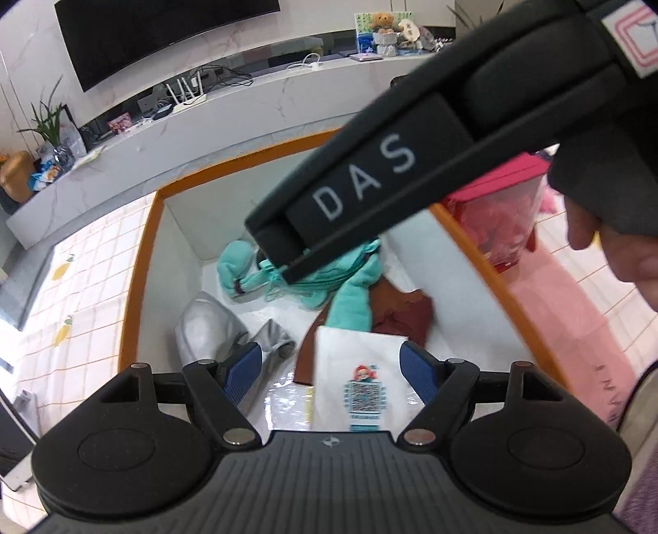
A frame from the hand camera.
At what distance from the camera does the brown cloth located at (407, 316) appear?
Answer: That's 238 millimeters.
Depth reading at the white packet located at (362, 378)?
Answer: About 190 millimeters from the camera.
what is distance of the point at (183, 357) to the camera
Answer: About 190 millimeters.
does the box located at (140, 284) exceed 100 millimeters in distance from the camera
True or false?
Answer: True.
Determine the distance from the box located at (140, 284) to the white packet located at (362, 378).
Answer: Straight line: 165 millimeters.
distance from the point at (168, 132) to the brown cloth located at (407, 316)?
Answer: That's roughly 1627 millimeters.
Where along the depth axis is the point at (554, 251), counting from the camera?
Answer: It's about 277 millimeters away.
